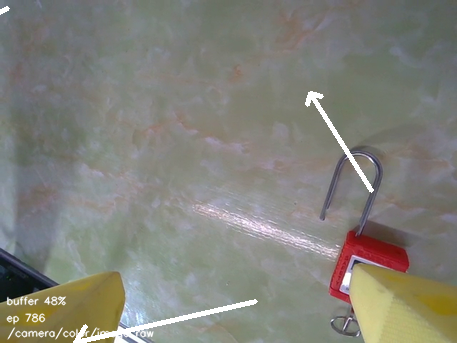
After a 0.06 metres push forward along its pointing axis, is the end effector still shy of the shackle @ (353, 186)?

Yes.

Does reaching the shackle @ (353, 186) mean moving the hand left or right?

Right.

